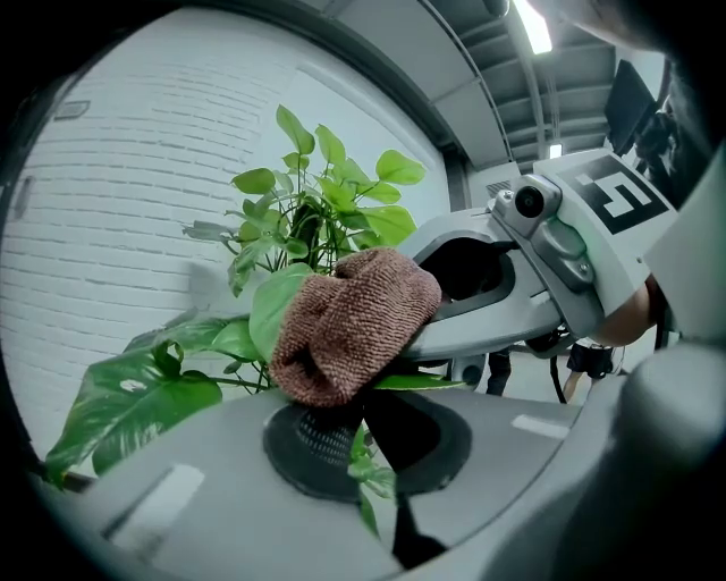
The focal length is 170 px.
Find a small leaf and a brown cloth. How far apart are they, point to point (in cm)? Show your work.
Small leaf: at (258, 182), depth ≈ 37.9 cm
Brown cloth: at (346, 323), depth ≈ 6.2 cm
Gap in the image plane ≈ 41.4 cm
Depth gap = 37.9 − 6.2 = 31.7 cm
Total distance = √(gap in the image plane² + depth gap²) = √(41.4² + 31.7²) = 52.1 cm
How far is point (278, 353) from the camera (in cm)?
6.2
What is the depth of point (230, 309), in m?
0.566
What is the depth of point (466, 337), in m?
0.088
